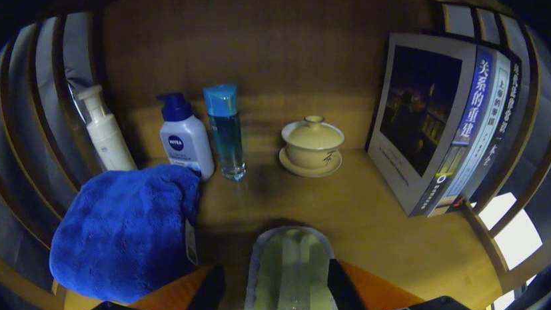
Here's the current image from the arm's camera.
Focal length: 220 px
Depth of pixel (398, 217) from the viewer (centimetres)? 21.0 centimetres.
Give me the range from the camera to pixel (218, 77). (in centimetres) 28.0 centimetres.
Compare the depth of pixel (220, 231) and pixel (251, 35); which is closer to the camera? Pixel (220, 231).
How far away does pixel (206, 151) sit from the point where this was shot (centimetres)? 26.9 centimetres.
Could you tell me how far apart pixel (220, 231) and pixel (218, 77) really are (centimetres)? 23.3 centimetres.
What's the distance to pixel (396, 209) from the camera position (centimetres)? 22.1 centimetres.
What's the depth to pixel (109, 146) (centimetres)? 24.0 centimetres.
